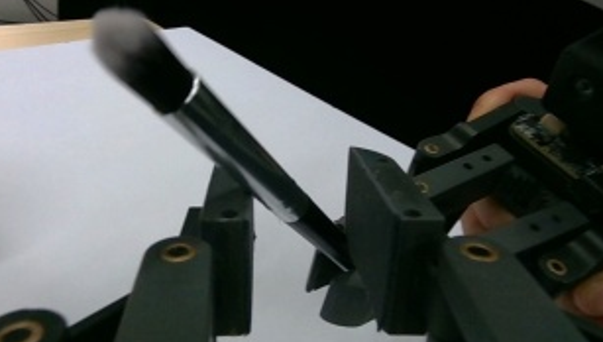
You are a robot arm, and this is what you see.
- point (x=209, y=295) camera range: 0.063 m
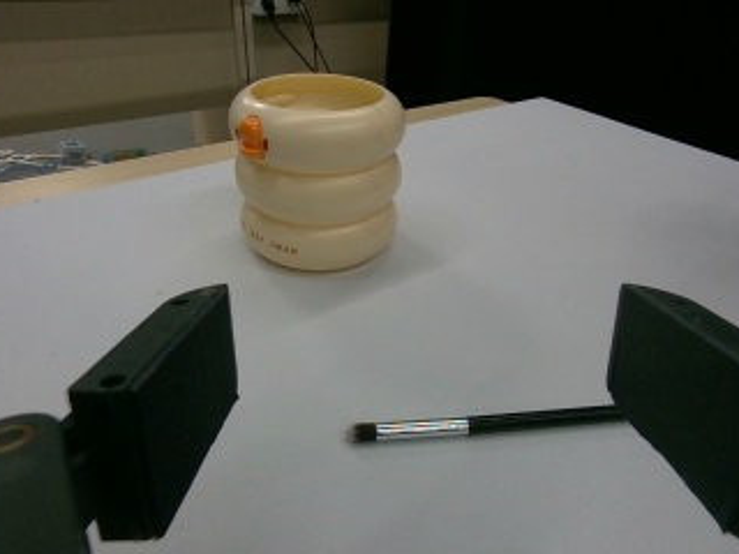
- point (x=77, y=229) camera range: 0.339 m
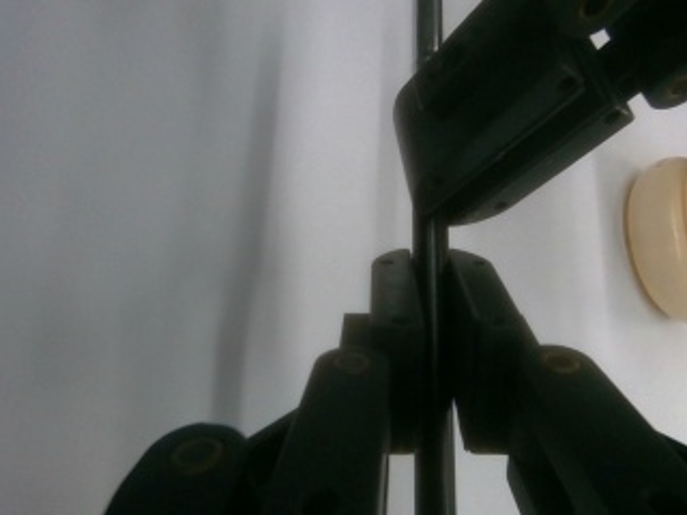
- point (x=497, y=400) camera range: 0.075 m
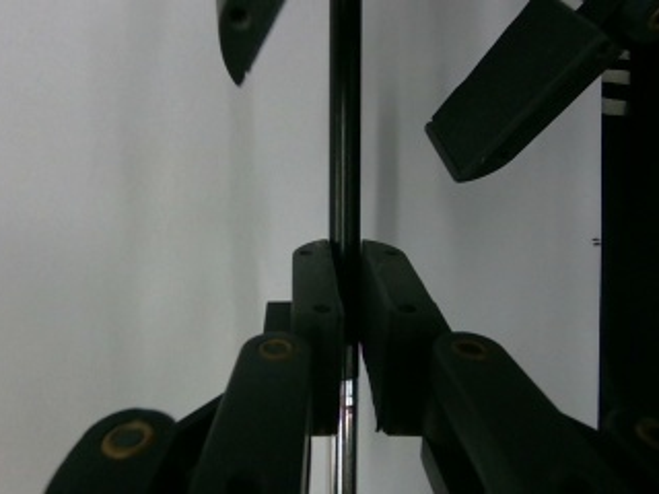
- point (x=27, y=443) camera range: 0.162 m
